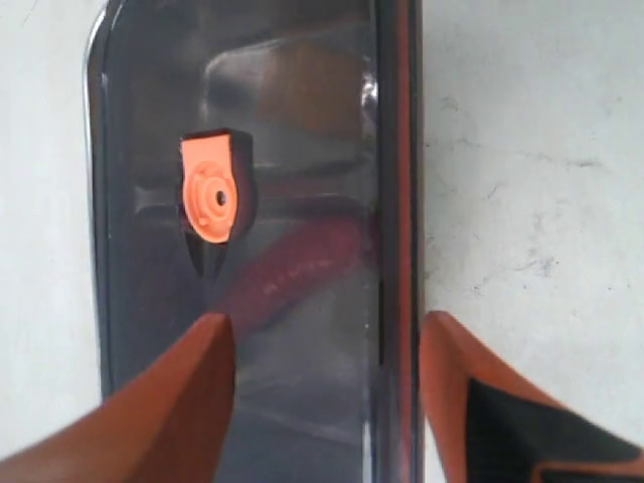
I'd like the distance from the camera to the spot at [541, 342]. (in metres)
0.187m
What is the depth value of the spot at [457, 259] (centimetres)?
20.0cm
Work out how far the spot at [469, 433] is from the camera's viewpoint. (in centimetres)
8.6cm
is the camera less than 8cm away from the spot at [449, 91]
no
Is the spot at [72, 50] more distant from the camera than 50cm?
no
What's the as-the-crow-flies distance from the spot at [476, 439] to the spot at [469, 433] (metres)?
0.004m
